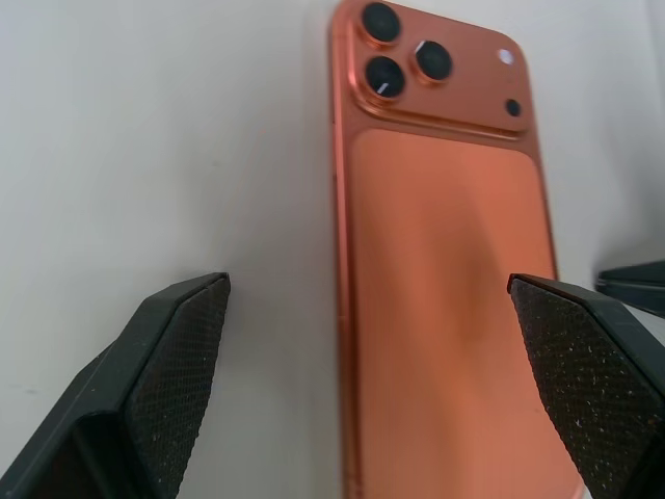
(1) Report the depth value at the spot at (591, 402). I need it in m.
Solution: around 0.068 m
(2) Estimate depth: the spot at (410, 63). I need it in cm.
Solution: around 11.9 cm
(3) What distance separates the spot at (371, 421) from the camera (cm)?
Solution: around 9.8 cm
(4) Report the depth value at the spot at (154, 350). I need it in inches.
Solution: around 2.5 in
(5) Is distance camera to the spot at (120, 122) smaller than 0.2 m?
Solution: yes
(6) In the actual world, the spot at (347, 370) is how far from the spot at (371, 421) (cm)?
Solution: around 1.3 cm
